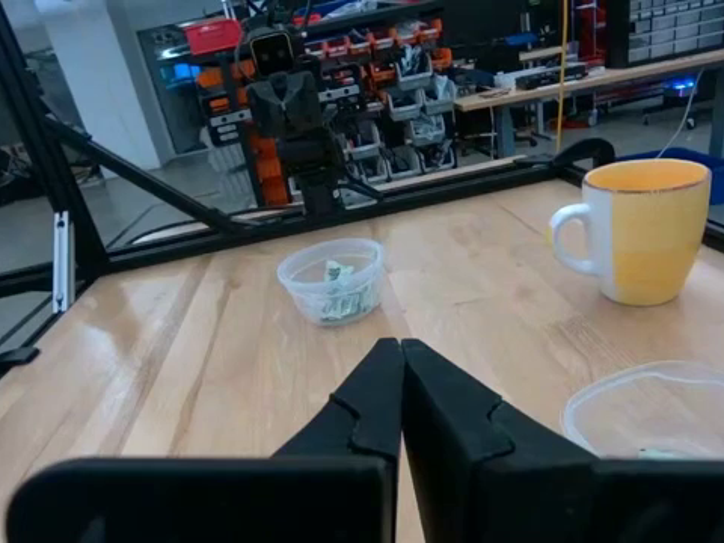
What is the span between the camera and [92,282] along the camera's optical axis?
71.1cm

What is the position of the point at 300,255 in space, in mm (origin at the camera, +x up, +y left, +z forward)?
(16, 64, 513)

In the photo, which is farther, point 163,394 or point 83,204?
point 83,204

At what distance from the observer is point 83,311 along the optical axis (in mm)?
619

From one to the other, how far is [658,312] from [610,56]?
240.8 cm

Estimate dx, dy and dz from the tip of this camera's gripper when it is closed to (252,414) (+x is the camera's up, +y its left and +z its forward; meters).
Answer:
(-0.089, 0.091, 0.263)

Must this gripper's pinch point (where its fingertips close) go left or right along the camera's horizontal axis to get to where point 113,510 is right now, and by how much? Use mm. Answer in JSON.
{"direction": "left", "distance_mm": 26}

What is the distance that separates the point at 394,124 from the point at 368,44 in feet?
1.319

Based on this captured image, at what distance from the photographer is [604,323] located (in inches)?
15.69

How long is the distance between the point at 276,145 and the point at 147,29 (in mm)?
4957

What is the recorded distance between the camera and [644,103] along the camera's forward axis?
3941mm

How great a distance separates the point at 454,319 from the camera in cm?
44.6

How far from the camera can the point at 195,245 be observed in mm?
729

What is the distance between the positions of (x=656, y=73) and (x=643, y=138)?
1269 millimetres

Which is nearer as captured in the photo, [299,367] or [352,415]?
[352,415]

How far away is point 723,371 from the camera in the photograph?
12.91 inches

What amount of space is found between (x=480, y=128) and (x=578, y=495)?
3.258m

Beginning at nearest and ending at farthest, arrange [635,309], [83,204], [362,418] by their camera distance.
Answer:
[362,418]
[635,309]
[83,204]

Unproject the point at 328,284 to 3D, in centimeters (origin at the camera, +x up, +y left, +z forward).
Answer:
(-1.2, 3.1, 44.6)

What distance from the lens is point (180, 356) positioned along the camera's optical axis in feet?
1.542

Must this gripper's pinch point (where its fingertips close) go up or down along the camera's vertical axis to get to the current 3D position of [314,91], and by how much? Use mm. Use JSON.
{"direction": "up", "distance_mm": 215}

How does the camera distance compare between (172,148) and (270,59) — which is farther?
(172,148)

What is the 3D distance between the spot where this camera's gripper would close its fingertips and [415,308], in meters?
0.369

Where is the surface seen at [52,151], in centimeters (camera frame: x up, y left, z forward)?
(16.5, 42.6, 66.0)

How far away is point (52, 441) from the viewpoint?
383mm

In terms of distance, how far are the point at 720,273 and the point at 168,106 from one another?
5.382 meters

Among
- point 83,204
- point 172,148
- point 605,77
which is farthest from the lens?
point 172,148
